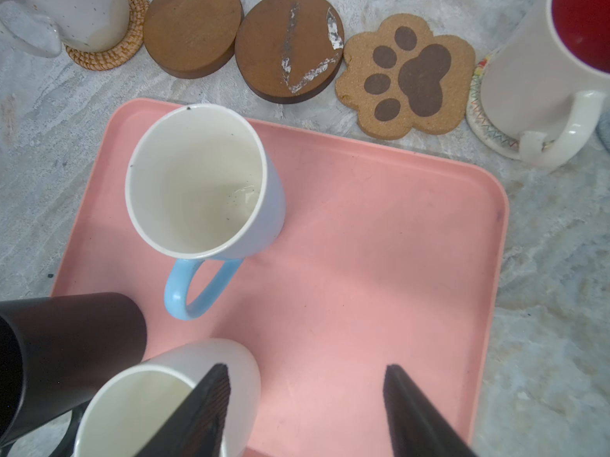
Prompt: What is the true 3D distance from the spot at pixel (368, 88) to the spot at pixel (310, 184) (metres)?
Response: Around 0.106 m.

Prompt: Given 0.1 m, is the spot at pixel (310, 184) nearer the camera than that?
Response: Nope.

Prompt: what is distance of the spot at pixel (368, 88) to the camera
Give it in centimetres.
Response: Around 25.5 cm.

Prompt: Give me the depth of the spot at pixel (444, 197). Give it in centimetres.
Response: Around 23.2 cm.

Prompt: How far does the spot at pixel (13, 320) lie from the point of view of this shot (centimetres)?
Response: Around 15.7 cm.

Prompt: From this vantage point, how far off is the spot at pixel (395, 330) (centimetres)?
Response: Around 22.0 cm.

